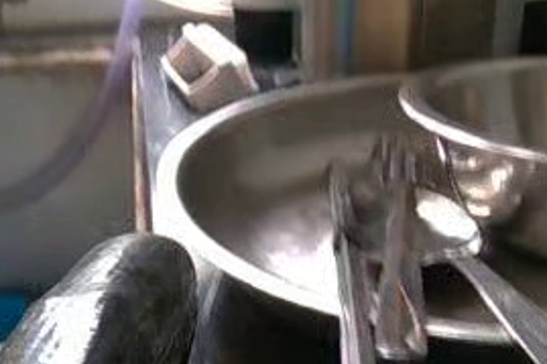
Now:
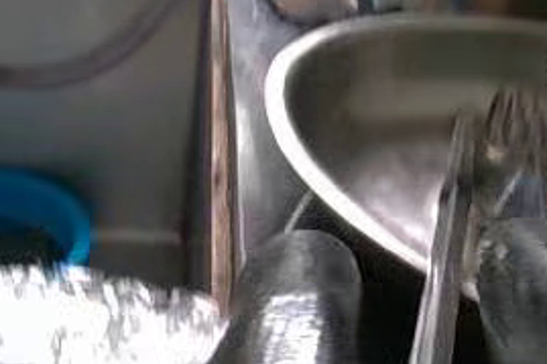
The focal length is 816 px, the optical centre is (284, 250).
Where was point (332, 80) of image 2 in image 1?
[220, 159]
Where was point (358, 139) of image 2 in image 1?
[258, 203]
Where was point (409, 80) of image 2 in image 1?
[295, 143]
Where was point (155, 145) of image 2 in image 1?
hidden
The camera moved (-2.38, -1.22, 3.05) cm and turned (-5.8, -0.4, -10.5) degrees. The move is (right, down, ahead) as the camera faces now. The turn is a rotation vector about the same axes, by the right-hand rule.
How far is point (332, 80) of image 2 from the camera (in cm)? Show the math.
In image 1: (220, 159)
Lens distortion: small
Without the rotation = (220, 159) rotated by (5.8, 0.4, 10.5) degrees = (250, 65)
Parallax in x = 250 - 332 = -82 px
Pixels from centre = 250 - 284 = -34 px
Depth = (focal length · move right - pixels from centre · move ahead) / parallax = (816 · (-2.38) - (-34) · 3.05) / (-82) = (-1942.08 - (-103.7)) / (-82) = -1838.38 / (-82) = 22.4 cm
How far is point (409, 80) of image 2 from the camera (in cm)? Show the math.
In image 1: (295, 143)
Lens distortion: small
Without the rotation = (295, 143) rotated by (5.8, 0.4, 10.5) degrees = (328, 62)
Parallax in x = 328 - 409 = -81 px
Pixels from centre = 328 - 284 = 44 px
Depth = (focal length · move right - pixels from centre · move ahead) / parallax = (816 · (-2.38) - 44 · 3.05) / (-81) = (-1942.08 - 134.2) / (-81) = -2076.28 / (-81) = 25.6 cm
